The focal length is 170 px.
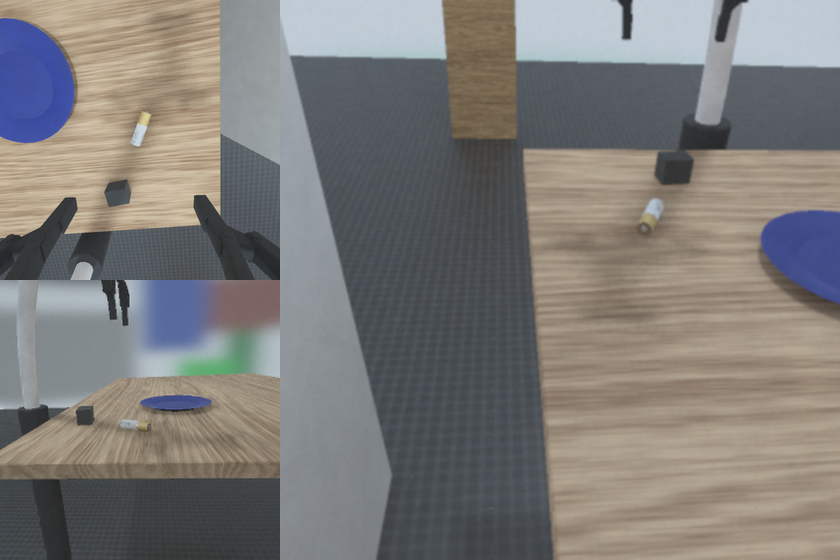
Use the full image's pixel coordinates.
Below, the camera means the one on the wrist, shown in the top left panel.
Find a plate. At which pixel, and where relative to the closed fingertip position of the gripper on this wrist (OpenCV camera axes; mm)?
(32,83), offset (-210, -163, 198)

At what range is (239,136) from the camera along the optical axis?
96.2cm

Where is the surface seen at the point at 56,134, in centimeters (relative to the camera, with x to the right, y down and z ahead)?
(-17.9, -1.2, 36.6)

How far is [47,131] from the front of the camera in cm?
34.9

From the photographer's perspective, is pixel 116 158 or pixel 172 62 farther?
pixel 116 158

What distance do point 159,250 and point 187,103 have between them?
1.656m

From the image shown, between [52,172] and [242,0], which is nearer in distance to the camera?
[52,172]

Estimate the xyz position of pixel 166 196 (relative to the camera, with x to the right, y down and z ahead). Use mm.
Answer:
(61, 131, 392)

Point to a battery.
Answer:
(141, 128)

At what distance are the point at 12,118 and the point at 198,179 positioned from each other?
0.419 metres

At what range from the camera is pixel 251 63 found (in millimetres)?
781

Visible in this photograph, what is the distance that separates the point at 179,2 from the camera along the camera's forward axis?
0.966ft

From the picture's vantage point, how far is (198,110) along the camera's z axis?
340mm

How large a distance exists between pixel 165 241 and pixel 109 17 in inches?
67.41

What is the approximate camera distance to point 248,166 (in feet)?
4.360

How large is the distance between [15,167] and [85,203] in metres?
0.181

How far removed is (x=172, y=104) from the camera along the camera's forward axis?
33.9cm

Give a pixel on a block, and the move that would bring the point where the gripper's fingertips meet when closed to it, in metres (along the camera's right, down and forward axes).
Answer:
[118,193], offset (-0.041, 0.059, 0.210)

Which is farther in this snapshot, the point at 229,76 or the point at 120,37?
the point at 229,76

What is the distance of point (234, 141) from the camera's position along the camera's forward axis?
4.216 feet
